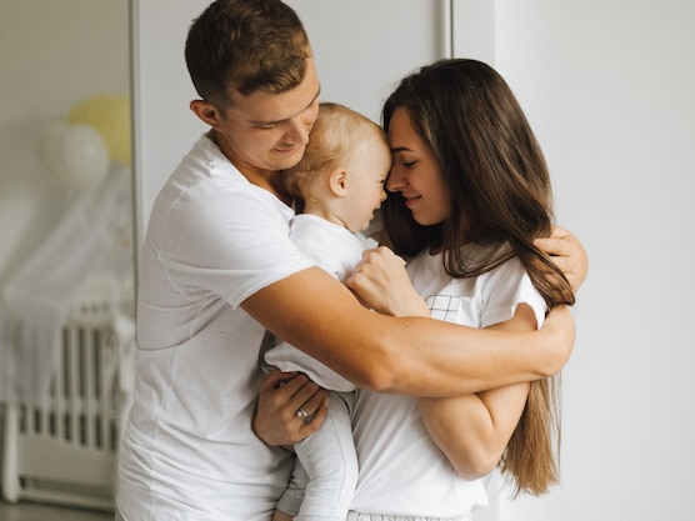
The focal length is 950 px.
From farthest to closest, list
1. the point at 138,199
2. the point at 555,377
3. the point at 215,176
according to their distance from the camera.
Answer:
1. the point at 138,199
2. the point at 555,377
3. the point at 215,176

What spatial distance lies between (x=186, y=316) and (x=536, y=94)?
120 cm

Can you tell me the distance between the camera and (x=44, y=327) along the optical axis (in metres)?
2.81

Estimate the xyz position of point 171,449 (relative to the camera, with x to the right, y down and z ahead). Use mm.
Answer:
(-318, 342, 1723)

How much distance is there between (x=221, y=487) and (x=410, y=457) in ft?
1.13

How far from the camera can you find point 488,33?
236 cm

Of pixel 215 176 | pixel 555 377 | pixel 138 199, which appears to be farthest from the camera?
pixel 138 199

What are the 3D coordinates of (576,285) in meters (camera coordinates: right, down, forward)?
(0.44, 0.05, 1.80)

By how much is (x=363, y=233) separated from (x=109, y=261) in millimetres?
947

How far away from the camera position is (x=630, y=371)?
2.42 meters

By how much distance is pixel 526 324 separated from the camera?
5.45ft

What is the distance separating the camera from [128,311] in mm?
2777

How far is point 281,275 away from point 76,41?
1636mm

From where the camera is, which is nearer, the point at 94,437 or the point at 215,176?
the point at 215,176

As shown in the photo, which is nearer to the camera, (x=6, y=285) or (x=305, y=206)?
(x=305, y=206)

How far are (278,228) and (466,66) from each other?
1.75 feet

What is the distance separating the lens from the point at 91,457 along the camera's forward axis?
9.14 feet

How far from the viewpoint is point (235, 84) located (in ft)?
5.04

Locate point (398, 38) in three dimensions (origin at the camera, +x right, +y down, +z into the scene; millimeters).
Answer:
(130, -570, 2424)

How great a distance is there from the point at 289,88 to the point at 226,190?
0.20 meters

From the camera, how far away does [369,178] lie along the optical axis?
5.74ft

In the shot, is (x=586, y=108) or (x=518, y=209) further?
(x=586, y=108)

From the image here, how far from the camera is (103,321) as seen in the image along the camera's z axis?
9.13 ft
